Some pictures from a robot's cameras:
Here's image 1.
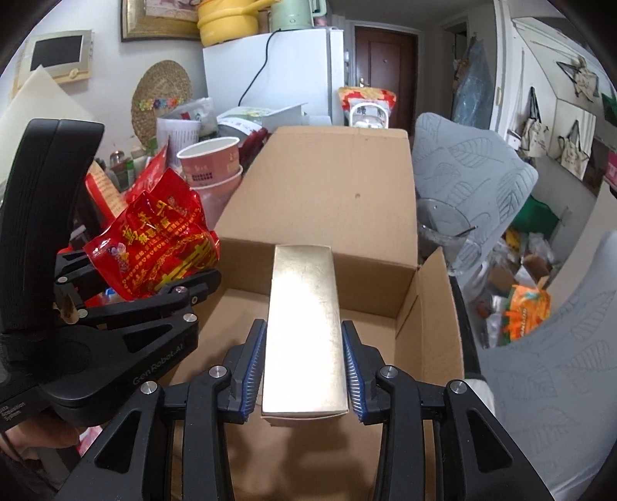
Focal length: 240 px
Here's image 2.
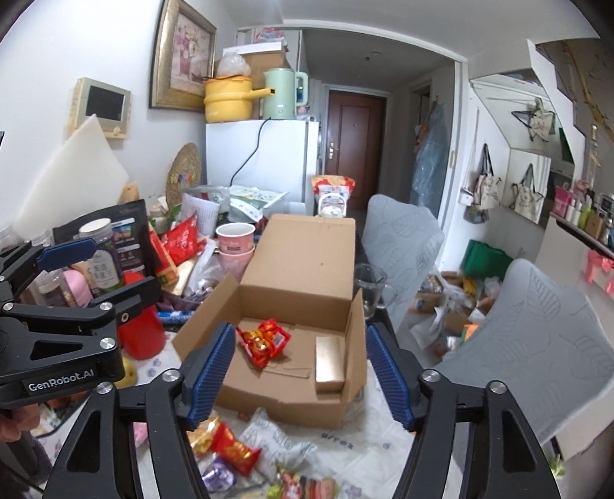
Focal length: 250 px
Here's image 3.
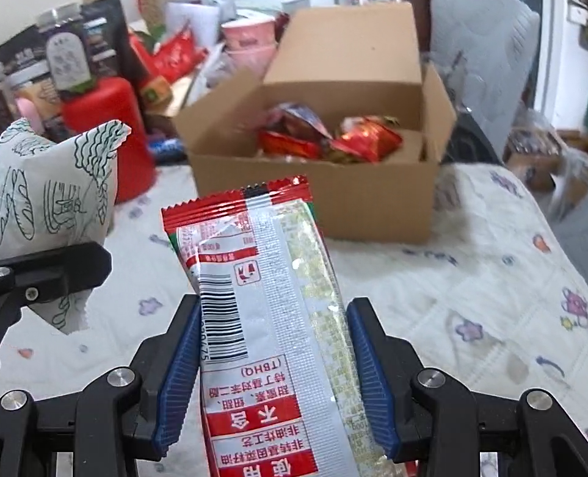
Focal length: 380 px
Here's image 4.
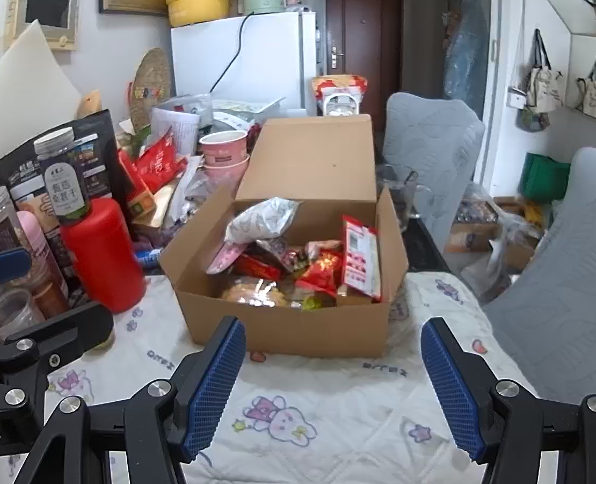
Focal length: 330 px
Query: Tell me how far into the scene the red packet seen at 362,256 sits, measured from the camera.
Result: In camera coordinates, the red packet seen at 362,256 has a depth of 413 mm.
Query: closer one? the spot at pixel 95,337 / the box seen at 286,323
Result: Comparing the spot at pixel 95,337 and the box seen at 286,323, the smaller distance from the camera belongs to the spot at pixel 95,337.
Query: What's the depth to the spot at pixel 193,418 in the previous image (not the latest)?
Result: The range from the camera to the spot at pixel 193,418 in the previous image (not the latest) is 230 mm.
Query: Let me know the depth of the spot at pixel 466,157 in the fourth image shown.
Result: The camera is separated from the spot at pixel 466,157 in the fourth image shown by 574 mm.
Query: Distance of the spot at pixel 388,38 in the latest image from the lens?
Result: Seen from the camera, the spot at pixel 388,38 in the latest image lies at a depth of 3231 mm.
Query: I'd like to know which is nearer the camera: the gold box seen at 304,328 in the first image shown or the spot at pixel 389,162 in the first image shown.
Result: Looking at the gold box seen at 304,328 in the first image shown and the spot at pixel 389,162 in the first image shown, the camera sits closer to the gold box seen at 304,328 in the first image shown.
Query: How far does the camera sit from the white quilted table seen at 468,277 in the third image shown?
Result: The camera sees the white quilted table seen at 468,277 in the third image shown at a depth of 296 mm.
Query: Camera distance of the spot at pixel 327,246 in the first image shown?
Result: Measured from the camera, the spot at pixel 327,246 in the first image shown is 235 mm away.
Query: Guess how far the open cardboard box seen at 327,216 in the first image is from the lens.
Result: The open cardboard box seen at 327,216 in the first image sits 251 mm from the camera.
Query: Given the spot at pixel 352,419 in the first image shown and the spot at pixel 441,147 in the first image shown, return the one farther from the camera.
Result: Comparing the spot at pixel 352,419 in the first image shown with the spot at pixel 441,147 in the first image shown, the object at greater depth is the spot at pixel 441,147 in the first image shown.
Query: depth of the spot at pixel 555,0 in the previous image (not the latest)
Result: The distance between the camera and the spot at pixel 555,0 in the previous image (not the latest) comes out to 1231 mm.
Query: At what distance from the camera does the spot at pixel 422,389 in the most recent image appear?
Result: The estimated depth of the spot at pixel 422,389 in the most recent image from the camera is 304 mm.
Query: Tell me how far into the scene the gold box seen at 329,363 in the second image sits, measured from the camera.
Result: Seen from the camera, the gold box seen at 329,363 in the second image lies at a depth of 371 mm.
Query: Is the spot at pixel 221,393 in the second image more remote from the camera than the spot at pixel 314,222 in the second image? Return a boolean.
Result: false
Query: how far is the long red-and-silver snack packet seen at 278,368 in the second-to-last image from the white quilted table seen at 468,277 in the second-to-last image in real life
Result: The long red-and-silver snack packet seen at 278,368 in the second-to-last image lies at a distance from the white quilted table seen at 468,277 in the second-to-last image of about 246 mm.
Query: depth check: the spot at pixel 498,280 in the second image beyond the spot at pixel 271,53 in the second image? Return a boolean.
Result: true
